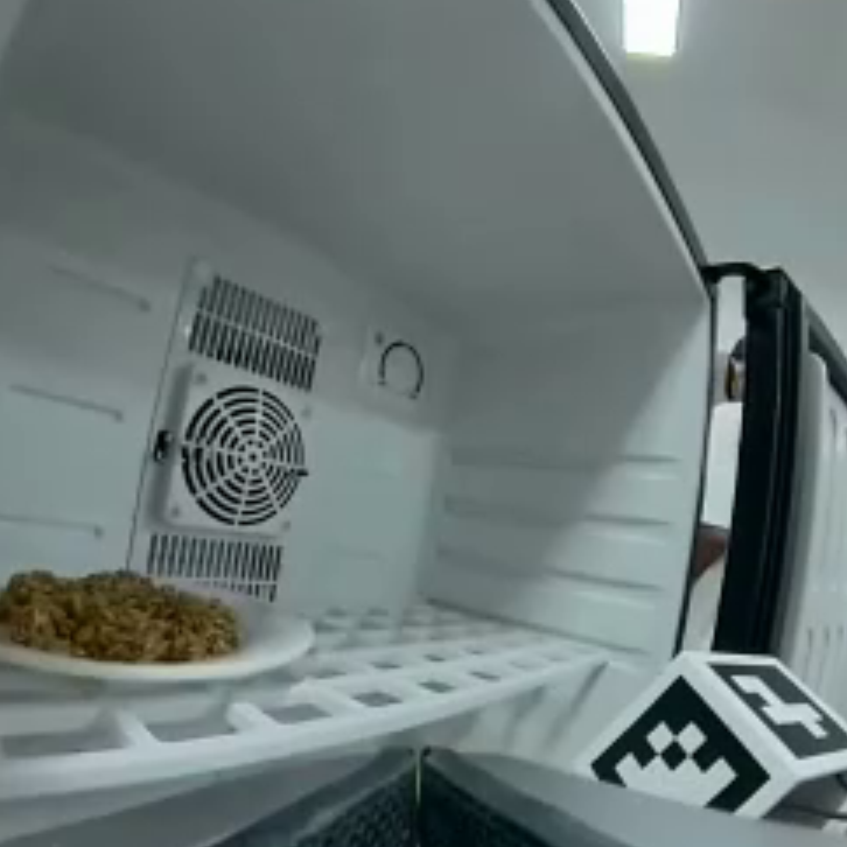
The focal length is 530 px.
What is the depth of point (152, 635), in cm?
15.4
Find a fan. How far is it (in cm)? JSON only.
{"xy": [243, 453], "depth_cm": 29.3}
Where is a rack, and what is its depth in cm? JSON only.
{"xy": [376, 663], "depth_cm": 22.2}
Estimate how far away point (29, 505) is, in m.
0.219
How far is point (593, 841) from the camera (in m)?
0.069
